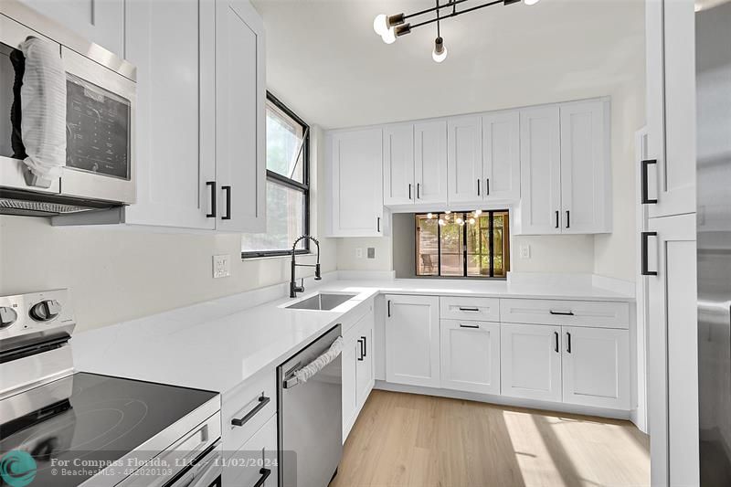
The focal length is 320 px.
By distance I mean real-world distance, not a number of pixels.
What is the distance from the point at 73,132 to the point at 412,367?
255cm

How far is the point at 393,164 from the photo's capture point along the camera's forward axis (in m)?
3.04

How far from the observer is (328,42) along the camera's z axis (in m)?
1.79

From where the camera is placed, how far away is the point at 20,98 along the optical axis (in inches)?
24.6

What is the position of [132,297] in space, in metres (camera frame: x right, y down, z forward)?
(-0.90, 0.21, 1.24)

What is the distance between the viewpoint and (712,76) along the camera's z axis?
667 millimetres

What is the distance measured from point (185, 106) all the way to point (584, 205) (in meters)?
2.85

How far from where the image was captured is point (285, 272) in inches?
95.7

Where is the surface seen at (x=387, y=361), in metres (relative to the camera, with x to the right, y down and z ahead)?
(0.19, 1.00, 2.72)

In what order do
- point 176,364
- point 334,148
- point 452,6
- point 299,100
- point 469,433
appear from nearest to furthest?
point 176,364, point 452,6, point 469,433, point 299,100, point 334,148

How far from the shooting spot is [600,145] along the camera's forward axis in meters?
2.57

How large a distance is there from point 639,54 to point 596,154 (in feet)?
2.57

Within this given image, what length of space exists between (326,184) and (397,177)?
724mm

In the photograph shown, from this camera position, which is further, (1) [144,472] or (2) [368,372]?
(2) [368,372]

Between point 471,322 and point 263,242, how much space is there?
1706 millimetres

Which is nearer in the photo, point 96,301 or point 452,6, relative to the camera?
point 96,301

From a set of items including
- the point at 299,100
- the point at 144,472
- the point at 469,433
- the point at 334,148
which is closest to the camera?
the point at 144,472

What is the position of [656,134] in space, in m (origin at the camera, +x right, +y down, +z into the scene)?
(0.87, -0.33, 0.96)

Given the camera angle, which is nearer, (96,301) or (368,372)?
(96,301)

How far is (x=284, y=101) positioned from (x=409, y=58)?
110 cm

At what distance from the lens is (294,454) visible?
1240mm

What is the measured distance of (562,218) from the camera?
264 cm

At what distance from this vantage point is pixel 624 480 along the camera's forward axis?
1725mm
